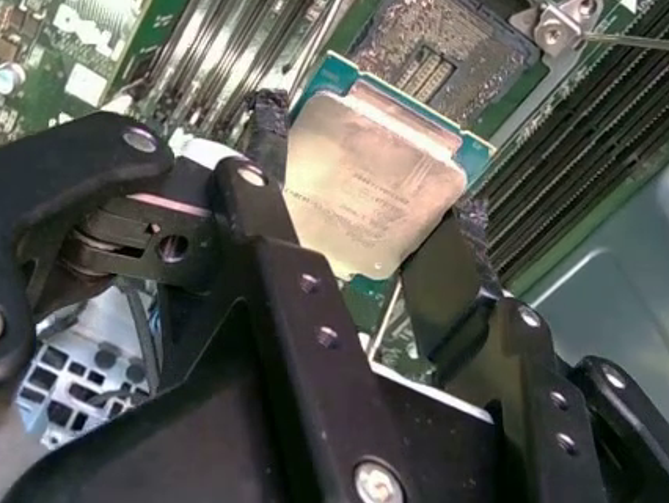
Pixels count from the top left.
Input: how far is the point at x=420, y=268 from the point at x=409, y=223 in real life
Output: I'd say 0.011 m.
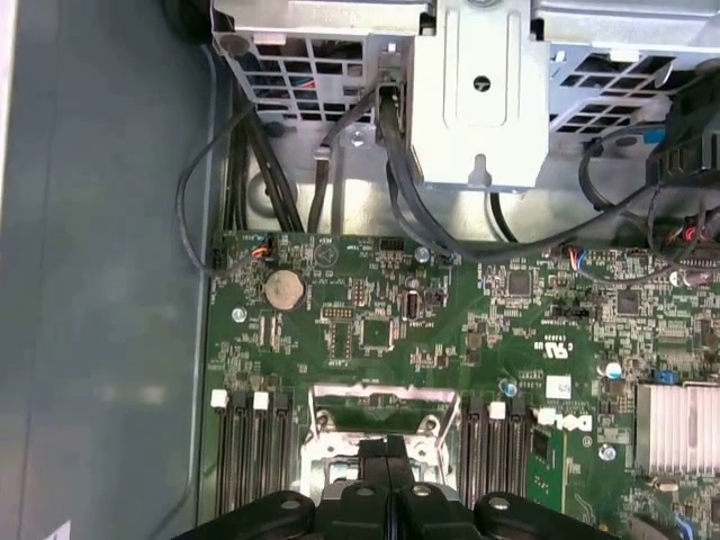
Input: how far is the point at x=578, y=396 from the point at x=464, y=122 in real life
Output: I'd say 0.160 m.
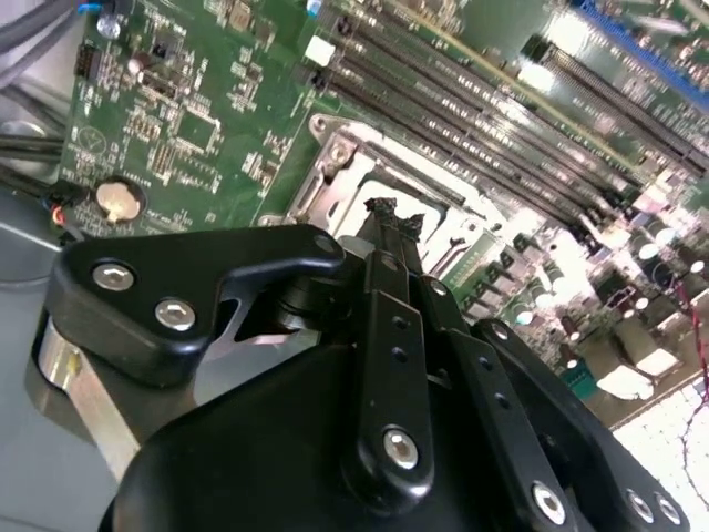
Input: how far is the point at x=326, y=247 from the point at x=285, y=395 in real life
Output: I'd say 0.049 m.
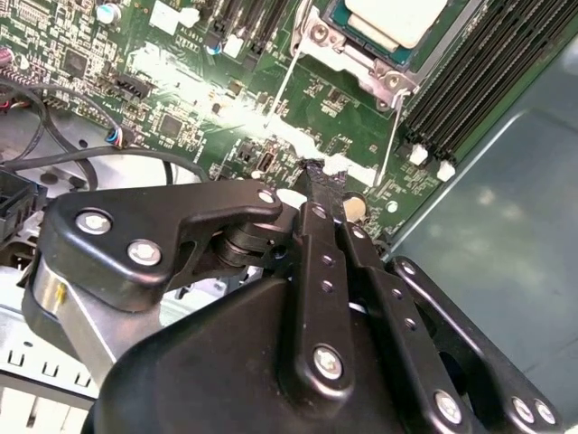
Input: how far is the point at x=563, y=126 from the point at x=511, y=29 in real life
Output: I'd say 0.055 m.
